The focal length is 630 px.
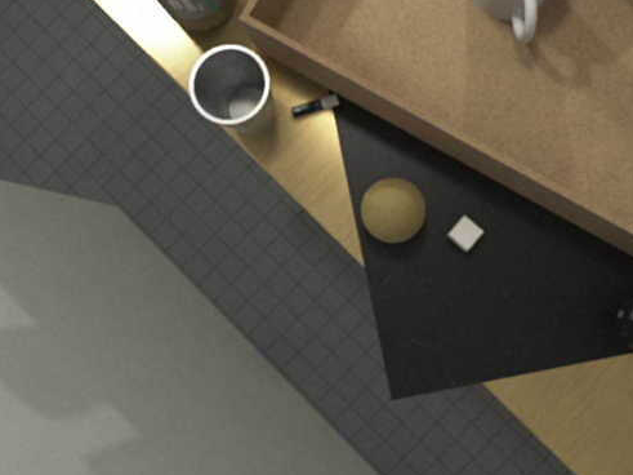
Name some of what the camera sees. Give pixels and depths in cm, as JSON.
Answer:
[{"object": "battery", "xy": [315, 106], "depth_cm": 58.5}, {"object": "cup", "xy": [233, 89], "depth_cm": 59.1}]

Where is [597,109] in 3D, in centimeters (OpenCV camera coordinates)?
(25.7, -11.7, 56.3)

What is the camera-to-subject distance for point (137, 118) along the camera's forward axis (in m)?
1.533

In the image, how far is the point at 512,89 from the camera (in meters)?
0.573

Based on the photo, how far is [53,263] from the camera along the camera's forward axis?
968 mm

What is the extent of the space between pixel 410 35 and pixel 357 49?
0.051 m

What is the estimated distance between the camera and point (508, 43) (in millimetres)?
575

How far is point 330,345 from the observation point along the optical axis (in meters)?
1.455

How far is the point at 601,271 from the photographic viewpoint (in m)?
0.558

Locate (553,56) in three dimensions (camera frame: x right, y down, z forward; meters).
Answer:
(0.219, -0.167, 0.570)

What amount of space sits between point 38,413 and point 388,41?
0.497m

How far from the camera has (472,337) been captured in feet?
1.865

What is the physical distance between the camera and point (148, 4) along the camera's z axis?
2.031ft
